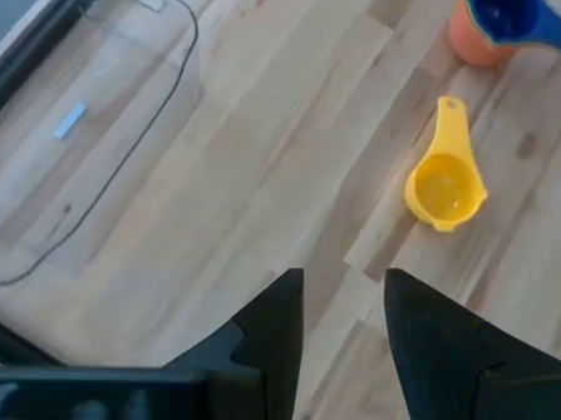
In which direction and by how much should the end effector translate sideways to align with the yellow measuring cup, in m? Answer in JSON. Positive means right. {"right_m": 0.127}
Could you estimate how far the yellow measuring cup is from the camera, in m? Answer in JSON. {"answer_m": 0.426}
